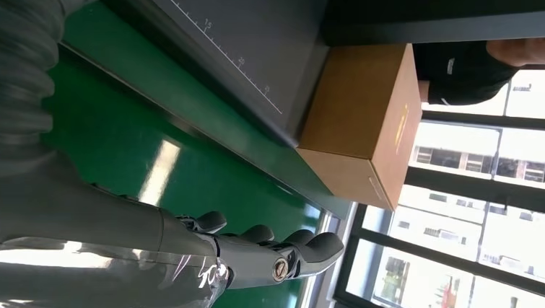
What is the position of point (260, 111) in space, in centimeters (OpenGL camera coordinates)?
(-1.4, 4.6, -33.6)

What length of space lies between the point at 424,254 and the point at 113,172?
101.43 inches

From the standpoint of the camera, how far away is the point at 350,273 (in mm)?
2384

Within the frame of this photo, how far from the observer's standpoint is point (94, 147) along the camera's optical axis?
251mm

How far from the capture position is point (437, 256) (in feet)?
7.708

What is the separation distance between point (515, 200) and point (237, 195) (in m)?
2.573

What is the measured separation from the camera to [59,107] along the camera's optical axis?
226 millimetres

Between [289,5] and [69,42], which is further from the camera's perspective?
[289,5]

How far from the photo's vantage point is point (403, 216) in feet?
8.596

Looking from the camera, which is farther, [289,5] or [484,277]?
[484,277]

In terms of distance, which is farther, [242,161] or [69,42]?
[242,161]

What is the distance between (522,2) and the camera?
29.8 centimetres

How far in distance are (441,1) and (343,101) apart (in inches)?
6.22

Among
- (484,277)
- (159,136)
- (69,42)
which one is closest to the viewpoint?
(69,42)

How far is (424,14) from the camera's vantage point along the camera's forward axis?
0.341m

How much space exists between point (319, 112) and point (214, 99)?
0.175 meters

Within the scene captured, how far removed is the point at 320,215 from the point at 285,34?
1.285 feet

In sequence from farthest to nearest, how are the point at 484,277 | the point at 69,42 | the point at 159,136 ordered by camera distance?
the point at 484,277 → the point at 159,136 → the point at 69,42

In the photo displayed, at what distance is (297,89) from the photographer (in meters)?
0.388

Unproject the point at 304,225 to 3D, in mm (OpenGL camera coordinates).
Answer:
(58, -133, -580)

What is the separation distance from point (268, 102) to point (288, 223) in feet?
0.855

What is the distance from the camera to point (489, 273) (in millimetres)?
2195

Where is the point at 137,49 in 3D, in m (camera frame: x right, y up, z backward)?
(-0.110, 0.085, -0.247)
